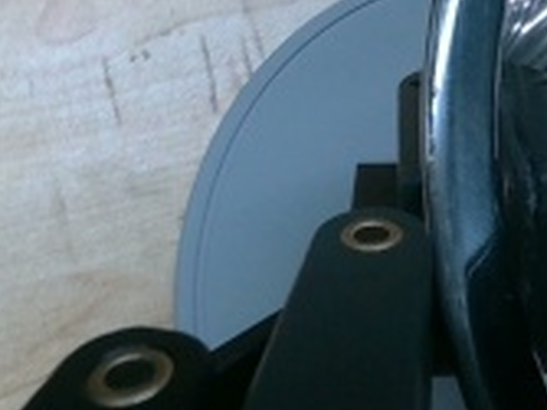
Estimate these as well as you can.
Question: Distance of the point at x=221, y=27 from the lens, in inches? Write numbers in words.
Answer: seven inches

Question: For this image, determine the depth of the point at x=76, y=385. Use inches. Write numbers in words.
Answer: three inches

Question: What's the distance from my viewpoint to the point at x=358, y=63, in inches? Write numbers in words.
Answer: six inches

